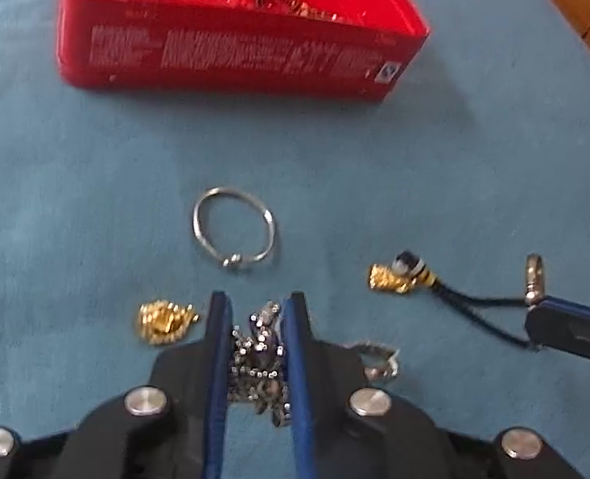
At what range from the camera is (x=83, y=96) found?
273 millimetres

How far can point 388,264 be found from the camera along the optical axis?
0.303 m

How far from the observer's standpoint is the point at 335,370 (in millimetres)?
91

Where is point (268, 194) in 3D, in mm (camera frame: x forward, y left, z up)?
(292, 16, 26)

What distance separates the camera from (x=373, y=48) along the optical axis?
0.324 metres

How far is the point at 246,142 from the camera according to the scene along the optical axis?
0.306m

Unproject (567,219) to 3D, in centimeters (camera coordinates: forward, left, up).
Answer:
(41.1, -25.4, 1.3)

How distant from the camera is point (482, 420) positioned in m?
0.277

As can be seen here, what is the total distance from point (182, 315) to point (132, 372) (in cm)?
3.8

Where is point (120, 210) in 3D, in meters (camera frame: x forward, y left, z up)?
(0.250, 0.092, 0.015)

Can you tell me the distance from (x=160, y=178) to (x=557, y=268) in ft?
1.045

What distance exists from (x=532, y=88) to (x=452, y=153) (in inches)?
8.76

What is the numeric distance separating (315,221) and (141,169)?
0.352 feet

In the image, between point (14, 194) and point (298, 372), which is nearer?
point (298, 372)

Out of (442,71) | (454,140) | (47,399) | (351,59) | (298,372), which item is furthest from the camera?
(442,71)

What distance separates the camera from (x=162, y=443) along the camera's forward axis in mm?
72

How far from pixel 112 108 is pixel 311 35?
0.134 metres

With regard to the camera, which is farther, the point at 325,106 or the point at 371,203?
the point at 325,106

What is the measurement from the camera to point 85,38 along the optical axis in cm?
24.6

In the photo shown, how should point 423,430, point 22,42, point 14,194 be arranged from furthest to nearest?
point 22,42
point 14,194
point 423,430

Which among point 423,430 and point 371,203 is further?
point 371,203

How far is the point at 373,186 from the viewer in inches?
12.98

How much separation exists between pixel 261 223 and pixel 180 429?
211 millimetres
